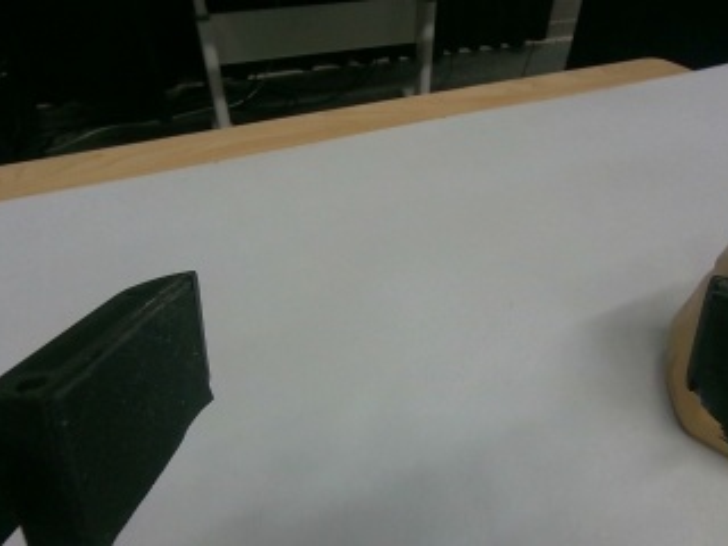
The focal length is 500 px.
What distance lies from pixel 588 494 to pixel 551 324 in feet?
0.30

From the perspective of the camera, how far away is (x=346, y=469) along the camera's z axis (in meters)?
0.20

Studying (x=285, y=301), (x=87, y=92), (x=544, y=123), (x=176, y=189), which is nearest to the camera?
(x=285, y=301)

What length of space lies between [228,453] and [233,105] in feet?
6.46

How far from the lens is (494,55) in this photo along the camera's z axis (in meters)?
2.45

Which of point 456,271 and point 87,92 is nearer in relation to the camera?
point 456,271

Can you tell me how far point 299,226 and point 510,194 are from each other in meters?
0.15

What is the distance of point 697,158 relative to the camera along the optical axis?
388mm

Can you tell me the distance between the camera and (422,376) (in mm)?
231

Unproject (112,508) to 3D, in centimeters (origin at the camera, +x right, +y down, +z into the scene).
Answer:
(-3.3, 3.1, 6.8)

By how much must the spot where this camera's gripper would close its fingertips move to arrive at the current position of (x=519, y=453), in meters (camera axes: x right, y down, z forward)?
(0.047, 0.067, 0.088)

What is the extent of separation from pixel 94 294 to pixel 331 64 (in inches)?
87.95

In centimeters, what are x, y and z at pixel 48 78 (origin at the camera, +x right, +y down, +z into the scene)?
(-96.2, -59.7, 158.1)

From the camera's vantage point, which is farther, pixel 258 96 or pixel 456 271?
pixel 258 96

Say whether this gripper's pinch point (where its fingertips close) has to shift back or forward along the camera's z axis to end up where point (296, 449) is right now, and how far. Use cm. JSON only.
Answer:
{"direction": "forward", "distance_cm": 9.3}

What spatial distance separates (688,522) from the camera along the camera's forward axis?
0.18 m

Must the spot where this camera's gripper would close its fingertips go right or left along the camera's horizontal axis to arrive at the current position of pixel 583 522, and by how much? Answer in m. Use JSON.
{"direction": "right", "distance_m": 0.064}

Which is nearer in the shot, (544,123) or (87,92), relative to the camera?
(544,123)

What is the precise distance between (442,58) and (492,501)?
2.54 metres

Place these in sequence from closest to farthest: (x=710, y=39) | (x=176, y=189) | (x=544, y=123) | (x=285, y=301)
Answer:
(x=285, y=301)
(x=176, y=189)
(x=544, y=123)
(x=710, y=39)

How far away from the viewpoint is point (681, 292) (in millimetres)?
270

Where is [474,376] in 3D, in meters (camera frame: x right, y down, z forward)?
(0.052, 0.049, 0.230)

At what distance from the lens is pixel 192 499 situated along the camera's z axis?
0.19m

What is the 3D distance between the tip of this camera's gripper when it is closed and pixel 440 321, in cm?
14.7

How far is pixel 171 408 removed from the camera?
0.08 meters

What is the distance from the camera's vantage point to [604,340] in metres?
0.24

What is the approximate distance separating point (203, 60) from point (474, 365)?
1.62 metres
